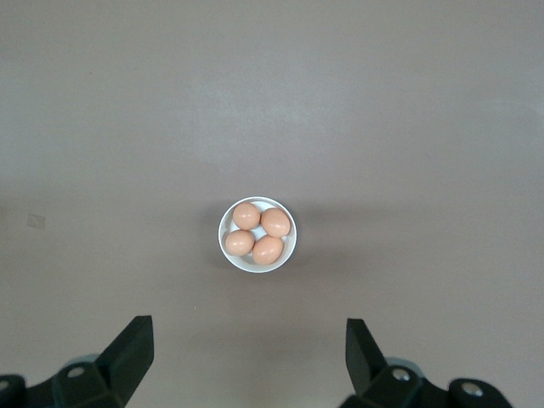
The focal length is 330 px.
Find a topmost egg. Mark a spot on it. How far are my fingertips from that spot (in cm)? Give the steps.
Where the fingertips would meet: pixel (252, 325), depth ~ 16.4 cm
Topmost egg: pixel (246, 216), depth ~ 49.3 cm
Forward = object depth - fingertip depth = 49.3 - 16.4 = 32.9 cm
Right of the fingertips ~ -3.0 cm
Down from the fingertips ~ -4.3 cm
Distance = sqrt(forward**2 + right**2 + down**2) = sqrt(32.9**2 + (-3.0)**2 + (-4.3)**2) = 33.3 cm
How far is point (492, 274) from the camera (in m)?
0.561
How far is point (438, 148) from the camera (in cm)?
52.9
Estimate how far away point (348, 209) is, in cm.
54.5
